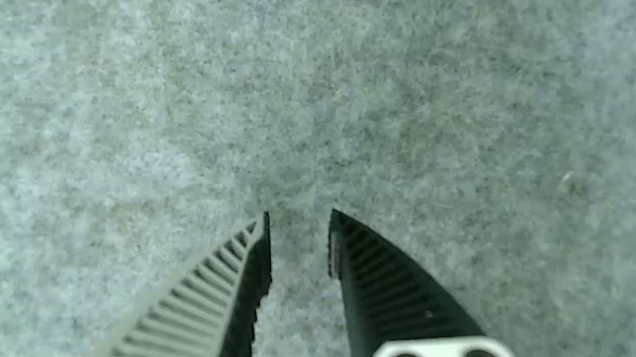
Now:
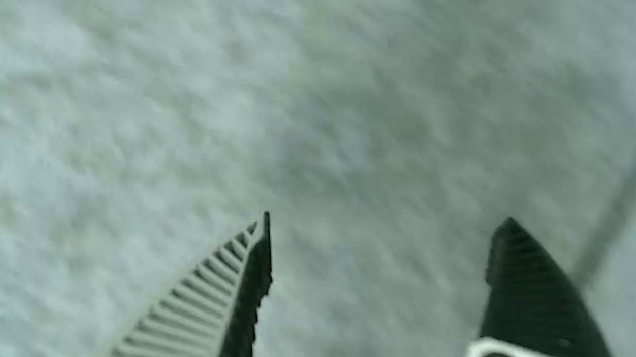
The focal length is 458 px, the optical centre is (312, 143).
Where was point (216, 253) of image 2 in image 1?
on the gripper
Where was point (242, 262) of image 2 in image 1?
on the gripper
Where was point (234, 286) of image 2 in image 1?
on the gripper
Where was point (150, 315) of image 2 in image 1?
on the gripper
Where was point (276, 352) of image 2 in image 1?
out of view
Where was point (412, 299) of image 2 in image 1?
out of view
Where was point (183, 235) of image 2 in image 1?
out of view
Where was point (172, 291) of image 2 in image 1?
on the gripper
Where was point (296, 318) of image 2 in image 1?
out of view
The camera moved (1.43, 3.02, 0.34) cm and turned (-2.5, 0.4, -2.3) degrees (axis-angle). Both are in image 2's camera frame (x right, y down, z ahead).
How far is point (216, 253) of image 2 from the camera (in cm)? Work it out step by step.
In image 1: it moves with the camera, so can't triangulate
Depth by eye ≈ 10.6 cm
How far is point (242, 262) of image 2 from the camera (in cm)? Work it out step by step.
In image 1: it moves with the camera, so can't triangulate
Depth by eye ≈ 10.3 cm
